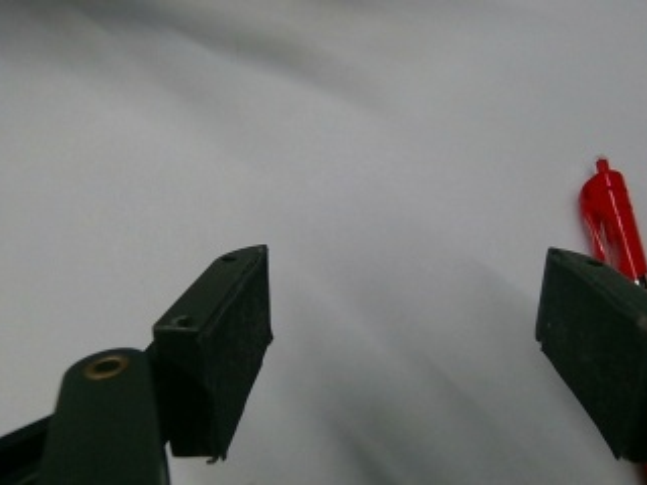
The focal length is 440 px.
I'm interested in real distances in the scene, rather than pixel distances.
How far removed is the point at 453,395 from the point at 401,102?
13.2 centimetres

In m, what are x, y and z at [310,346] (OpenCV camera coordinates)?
(-0.004, 0.033, 0.138)

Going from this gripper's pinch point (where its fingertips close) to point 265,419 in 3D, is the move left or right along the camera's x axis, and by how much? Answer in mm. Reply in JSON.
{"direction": "left", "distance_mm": 35}

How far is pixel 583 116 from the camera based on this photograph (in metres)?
0.18

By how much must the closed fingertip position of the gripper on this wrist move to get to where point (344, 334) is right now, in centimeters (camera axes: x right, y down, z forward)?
(-1.2, 2.3, 2.8)

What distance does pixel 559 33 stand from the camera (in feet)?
0.71

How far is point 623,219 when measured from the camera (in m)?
0.14

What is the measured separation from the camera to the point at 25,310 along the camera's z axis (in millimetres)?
160

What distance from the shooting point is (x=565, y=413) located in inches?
4.63

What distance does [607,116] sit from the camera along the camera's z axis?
18.0 cm

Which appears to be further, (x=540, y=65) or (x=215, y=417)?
(x=540, y=65)

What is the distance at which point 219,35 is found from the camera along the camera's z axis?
24.7cm

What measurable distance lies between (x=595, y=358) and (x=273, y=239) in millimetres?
113

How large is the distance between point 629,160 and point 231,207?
15.9 centimetres

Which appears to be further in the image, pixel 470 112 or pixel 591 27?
pixel 591 27

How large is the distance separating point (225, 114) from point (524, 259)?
14.5cm

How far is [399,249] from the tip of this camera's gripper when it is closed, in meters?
0.04

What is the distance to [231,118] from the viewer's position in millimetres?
205

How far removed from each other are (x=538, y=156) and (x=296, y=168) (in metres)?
0.10

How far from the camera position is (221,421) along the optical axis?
7.1 centimetres

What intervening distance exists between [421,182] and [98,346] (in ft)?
0.42

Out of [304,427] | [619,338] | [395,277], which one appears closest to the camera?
[619,338]

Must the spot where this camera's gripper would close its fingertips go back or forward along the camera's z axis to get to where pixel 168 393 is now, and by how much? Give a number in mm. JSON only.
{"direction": "back", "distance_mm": 42}

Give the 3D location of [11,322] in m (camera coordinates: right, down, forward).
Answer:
(-0.105, 0.027, 0.158)

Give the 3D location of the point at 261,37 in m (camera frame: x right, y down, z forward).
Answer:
(-0.033, -0.111, 0.241)

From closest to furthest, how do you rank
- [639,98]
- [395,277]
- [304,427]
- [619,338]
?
[619,338] < [304,427] < [395,277] < [639,98]
